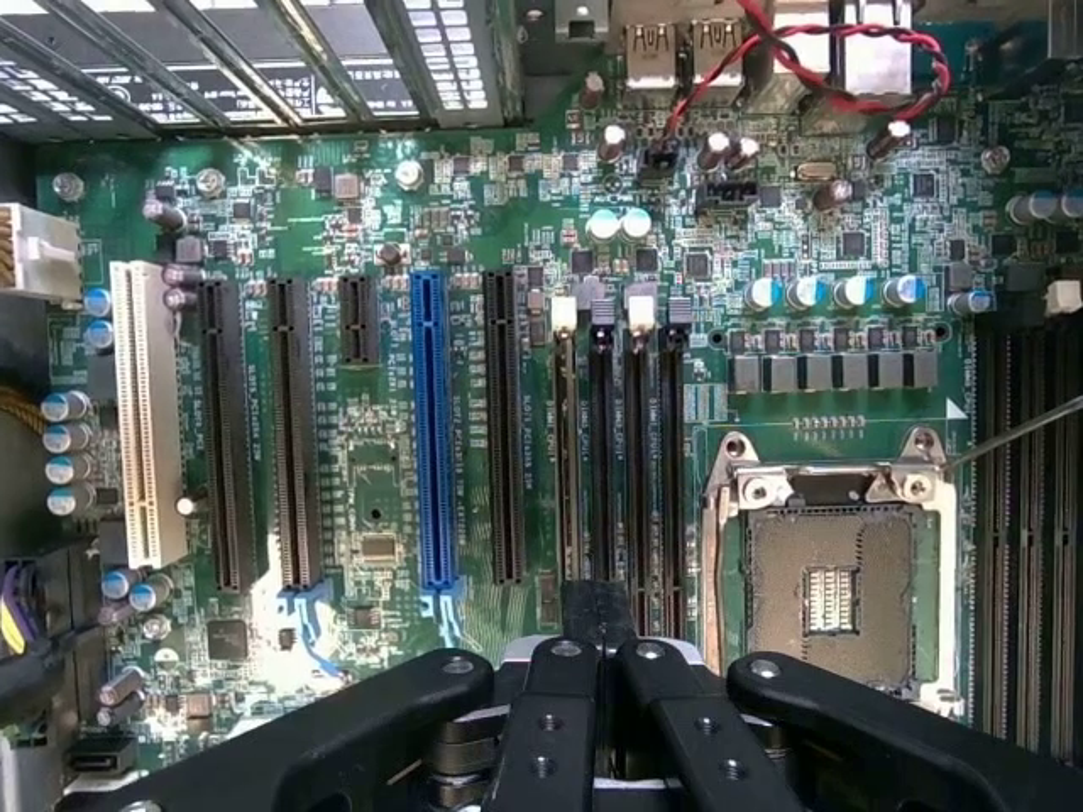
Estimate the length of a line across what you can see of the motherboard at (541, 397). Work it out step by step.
Actual size ≈ 27.2 cm
Edges: (63, 426), (975, 371)
Apparent size = √((975 - 63)² + (426 - 371)²) = 914 px
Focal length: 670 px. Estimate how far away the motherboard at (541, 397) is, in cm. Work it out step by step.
Depth = focal length × actual size / apparent size = 670 × 27.2 / 914 = 19.9 cm
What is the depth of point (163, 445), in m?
0.19
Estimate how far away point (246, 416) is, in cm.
19.9
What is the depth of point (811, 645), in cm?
20.1
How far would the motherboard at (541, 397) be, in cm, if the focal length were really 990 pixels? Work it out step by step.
Depth = focal length × actual size / apparent size = 990 × 27.2 / 914 = 29.5 cm
